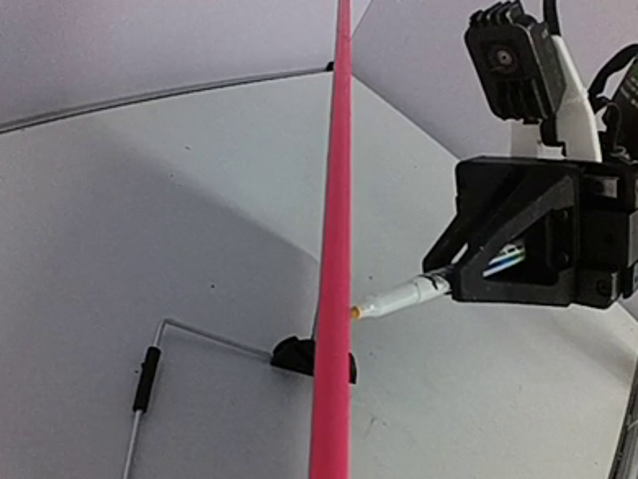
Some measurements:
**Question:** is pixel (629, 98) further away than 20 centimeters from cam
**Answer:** yes

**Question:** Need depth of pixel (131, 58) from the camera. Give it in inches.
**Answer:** 25.3 inches

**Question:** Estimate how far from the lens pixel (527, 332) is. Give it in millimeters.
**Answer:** 654 millimeters

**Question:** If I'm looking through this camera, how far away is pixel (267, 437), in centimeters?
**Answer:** 40.5 centimeters

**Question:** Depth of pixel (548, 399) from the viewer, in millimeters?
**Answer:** 578 millimeters

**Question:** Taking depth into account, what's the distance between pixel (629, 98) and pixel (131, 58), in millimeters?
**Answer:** 566 millimeters

